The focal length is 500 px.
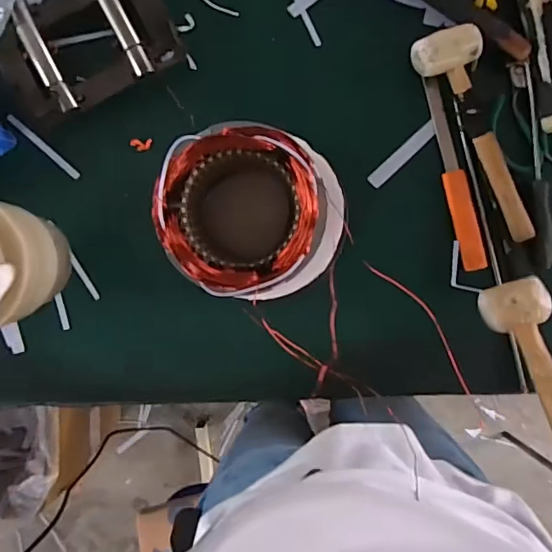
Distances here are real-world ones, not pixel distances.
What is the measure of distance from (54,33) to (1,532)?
2.804 feet

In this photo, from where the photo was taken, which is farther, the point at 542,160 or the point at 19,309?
the point at 542,160

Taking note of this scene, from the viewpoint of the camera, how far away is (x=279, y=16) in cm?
57.9

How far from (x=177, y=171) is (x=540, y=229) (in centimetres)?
42.2

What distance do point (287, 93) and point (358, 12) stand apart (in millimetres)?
129

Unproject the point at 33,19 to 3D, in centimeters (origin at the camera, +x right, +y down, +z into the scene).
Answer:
(-27.4, -29.1, 54.7)

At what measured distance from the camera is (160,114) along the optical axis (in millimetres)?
572

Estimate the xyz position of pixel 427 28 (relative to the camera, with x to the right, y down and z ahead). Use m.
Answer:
(0.183, -0.301, 0.578)

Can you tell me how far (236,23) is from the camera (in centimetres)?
57.7

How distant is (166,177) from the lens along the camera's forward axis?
1.377 feet

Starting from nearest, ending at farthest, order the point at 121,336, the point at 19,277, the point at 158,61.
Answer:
the point at 19,277
the point at 158,61
the point at 121,336

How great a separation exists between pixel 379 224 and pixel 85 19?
43.3 centimetres

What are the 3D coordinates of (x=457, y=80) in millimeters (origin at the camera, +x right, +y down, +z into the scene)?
(209, -227, 556)

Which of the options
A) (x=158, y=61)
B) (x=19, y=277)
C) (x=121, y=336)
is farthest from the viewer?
(x=121, y=336)

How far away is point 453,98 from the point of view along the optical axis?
56.8cm

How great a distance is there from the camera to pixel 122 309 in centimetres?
60.8

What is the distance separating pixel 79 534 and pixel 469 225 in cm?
133.7

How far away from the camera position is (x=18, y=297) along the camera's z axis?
0.396 meters

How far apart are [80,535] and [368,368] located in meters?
1.176

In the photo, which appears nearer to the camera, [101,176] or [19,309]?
[19,309]

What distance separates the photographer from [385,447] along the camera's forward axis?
440 mm

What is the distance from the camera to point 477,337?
22.58 inches
